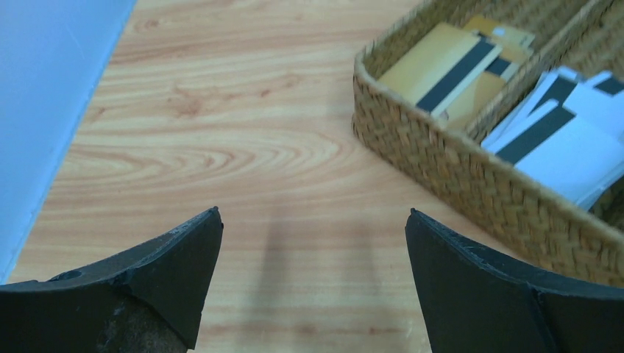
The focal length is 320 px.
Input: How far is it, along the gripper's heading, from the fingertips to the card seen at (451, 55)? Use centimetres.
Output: About 14.3 cm
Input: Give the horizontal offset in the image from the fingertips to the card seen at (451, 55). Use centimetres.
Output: Right by 10.2 cm
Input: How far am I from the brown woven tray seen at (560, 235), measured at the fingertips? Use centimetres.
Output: About 11.6 cm
